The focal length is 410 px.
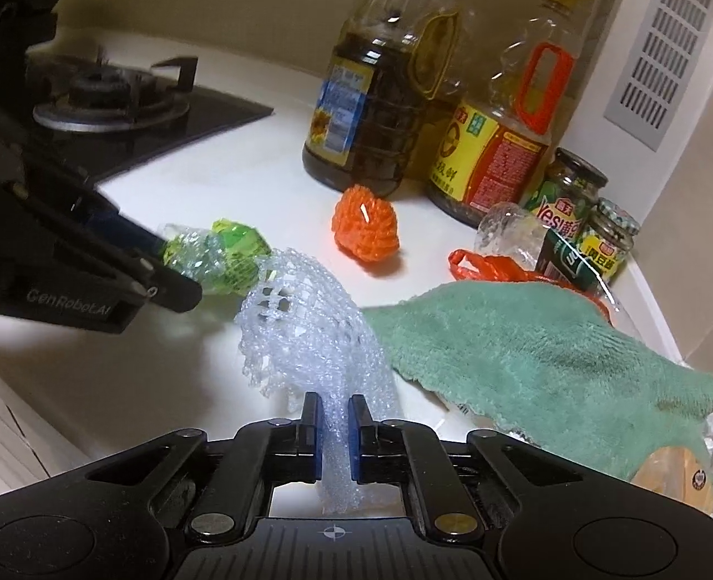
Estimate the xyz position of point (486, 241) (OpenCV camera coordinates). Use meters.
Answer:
(0.110, -0.041, 0.339)

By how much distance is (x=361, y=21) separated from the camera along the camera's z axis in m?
0.33

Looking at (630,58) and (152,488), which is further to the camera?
(630,58)

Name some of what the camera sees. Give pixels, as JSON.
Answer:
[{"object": "white foam net sleeve", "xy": [306, 332]}]

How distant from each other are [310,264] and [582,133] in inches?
15.31

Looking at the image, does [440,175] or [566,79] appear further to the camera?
[440,175]

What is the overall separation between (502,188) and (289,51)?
1.340 ft

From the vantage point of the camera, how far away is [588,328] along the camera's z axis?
20.5 centimetres

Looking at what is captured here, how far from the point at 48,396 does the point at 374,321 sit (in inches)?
6.85

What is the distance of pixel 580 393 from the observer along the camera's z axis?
20.1 centimetres

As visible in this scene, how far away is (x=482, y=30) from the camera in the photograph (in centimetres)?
38.3

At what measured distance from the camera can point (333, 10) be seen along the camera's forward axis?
1.714 feet

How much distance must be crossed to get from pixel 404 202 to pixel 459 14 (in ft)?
0.67

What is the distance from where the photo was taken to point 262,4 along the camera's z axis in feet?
1.78

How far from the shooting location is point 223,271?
0.642 feet

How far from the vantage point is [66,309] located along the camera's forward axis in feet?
0.35

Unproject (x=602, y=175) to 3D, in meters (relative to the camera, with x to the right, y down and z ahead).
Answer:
(0.258, -0.120, 0.369)

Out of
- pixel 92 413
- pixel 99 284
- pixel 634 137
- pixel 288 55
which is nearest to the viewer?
pixel 99 284
